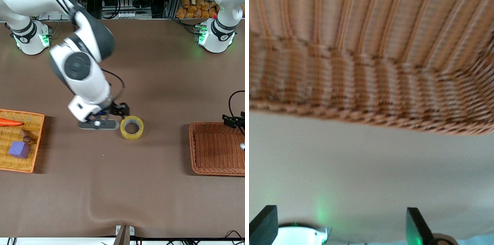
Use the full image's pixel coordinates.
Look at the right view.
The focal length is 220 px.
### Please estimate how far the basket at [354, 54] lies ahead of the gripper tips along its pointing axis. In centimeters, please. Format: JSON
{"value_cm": 4.7}

